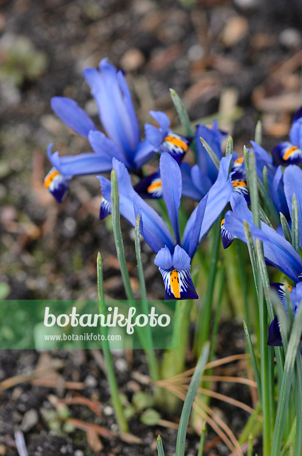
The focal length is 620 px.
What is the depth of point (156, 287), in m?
0.336
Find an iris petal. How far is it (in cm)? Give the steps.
Position in the image: (72, 115)
Edges: (52, 97), (90, 130)
Apparent size = sqrt((90 - 52)^2 + (130 - 97)^2) = 50 px
True size: about 2.2 cm
Distance = focal length * true size / apparent size = 620 * 2.2 / 50 = 27.3 cm
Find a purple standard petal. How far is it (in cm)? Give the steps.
Position in the image: (114, 106)
Edges: (100, 62), (132, 160)
Apparent size = sqrt((132 - 100)^2 + (160 - 62)^2) = 103 px
True size: about 4.6 cm
Distance = focal length * true size / apparent size = 620 * 4.6 / 103 = 27.7 cm
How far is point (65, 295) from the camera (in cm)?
33.7
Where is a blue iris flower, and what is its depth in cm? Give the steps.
Position in the image: (157, 227)
Edges: (161, 155), (196, 297)
Apparent size = sqrt((196 - 161)^2 + (297 - 155)^2) = 146 px
True size: about 5.4 cm
Distance = focal length * true size / apparent size = 620 * 5.4 / 146 = 22.9 cm
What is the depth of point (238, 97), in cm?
41.1
